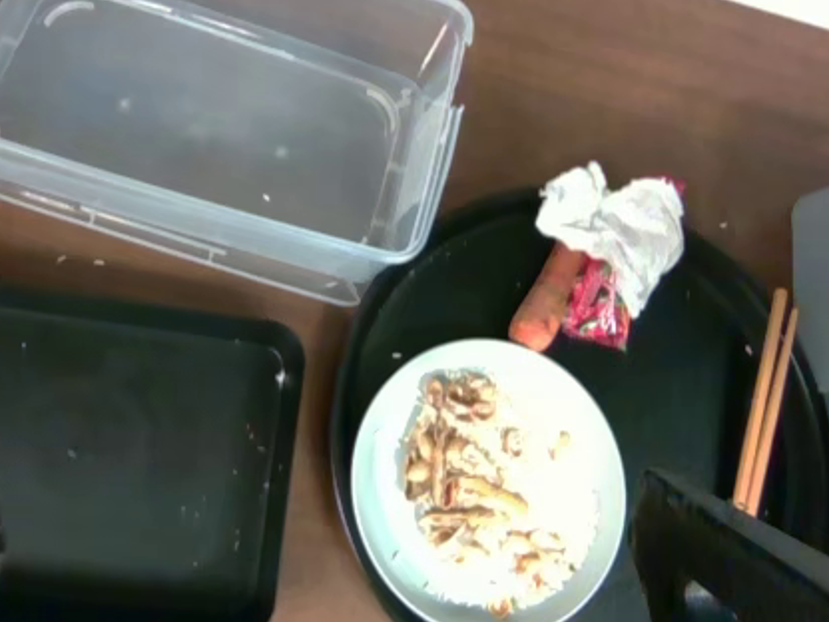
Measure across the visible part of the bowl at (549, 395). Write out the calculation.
Real span ~ 18.7 cm
Edges: (353, 488), (624, 488)
Span in pixels = 624 - 353 = 271 px
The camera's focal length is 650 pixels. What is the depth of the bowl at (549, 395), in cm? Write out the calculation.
Depth = focal length * real span / span in pixels = 650 * 18.7 / 271 = 44.9 cm
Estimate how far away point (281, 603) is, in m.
0.404
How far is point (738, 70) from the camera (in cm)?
57.3
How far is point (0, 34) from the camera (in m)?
0.461
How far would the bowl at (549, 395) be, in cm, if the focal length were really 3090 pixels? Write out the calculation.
Depth = focal length * real span / span in pixels = 3090 * 18.7 / 271 = 213.2 cm
